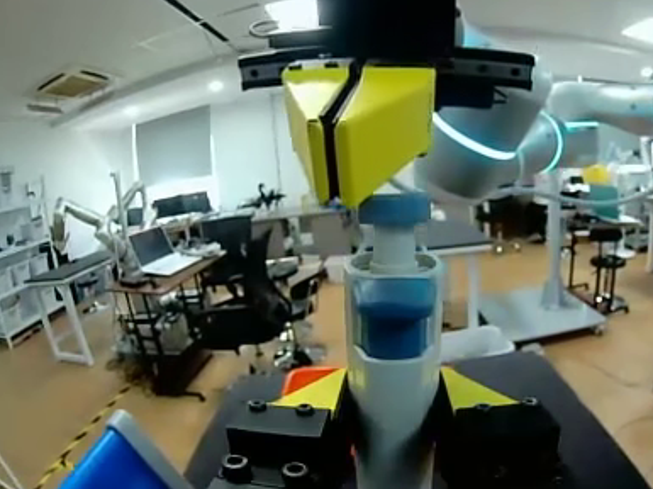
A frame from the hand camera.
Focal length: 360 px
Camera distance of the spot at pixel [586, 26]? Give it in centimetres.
254.3 cm
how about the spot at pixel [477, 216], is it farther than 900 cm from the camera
no
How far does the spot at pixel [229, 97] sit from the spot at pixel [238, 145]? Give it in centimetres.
75.6 cm
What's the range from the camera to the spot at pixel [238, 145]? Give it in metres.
5.343 m
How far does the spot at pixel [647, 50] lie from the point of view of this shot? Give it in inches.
106.9 in
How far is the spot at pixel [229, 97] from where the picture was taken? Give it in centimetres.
497.3 cm
